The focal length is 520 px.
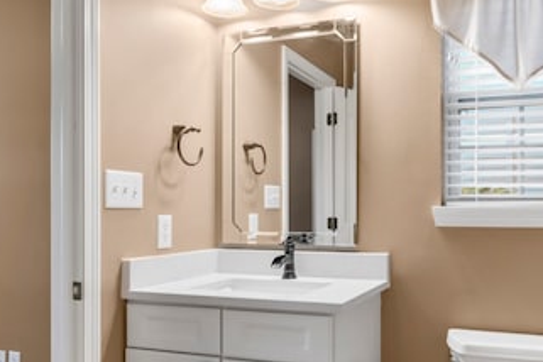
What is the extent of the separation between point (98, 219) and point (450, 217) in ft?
3.77

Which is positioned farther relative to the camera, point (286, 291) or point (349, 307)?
point (286, 291)

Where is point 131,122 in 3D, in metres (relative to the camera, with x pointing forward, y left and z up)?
(1.85, 0.45, 0.19)

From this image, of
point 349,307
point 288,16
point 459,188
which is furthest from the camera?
point 288,16

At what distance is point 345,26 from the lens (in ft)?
6.69

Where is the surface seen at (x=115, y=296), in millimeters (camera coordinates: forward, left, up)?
(1757, 489, -379)

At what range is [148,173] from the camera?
191cm

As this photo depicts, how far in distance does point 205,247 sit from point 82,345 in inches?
26.5

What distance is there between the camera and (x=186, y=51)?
7.03 feet

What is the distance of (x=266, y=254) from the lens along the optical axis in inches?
84.0

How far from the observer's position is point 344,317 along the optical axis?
1.51 meters

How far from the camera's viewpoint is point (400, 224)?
6.22 feet

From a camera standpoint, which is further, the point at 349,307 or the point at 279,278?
the point at 279,278

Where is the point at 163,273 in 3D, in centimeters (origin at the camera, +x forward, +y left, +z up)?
(190, 37, -33)

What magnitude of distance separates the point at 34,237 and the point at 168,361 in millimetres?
1268

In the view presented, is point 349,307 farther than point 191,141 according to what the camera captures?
No

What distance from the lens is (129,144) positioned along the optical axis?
1.84 meters

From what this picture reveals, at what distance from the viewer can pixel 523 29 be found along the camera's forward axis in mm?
1699

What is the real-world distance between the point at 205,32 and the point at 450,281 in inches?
55.3

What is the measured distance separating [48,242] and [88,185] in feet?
3.59

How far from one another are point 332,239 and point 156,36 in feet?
3.19

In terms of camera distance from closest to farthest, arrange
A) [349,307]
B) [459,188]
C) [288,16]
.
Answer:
[349,307] → [459,188] → [288,16]

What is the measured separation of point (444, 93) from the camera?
6.12ft
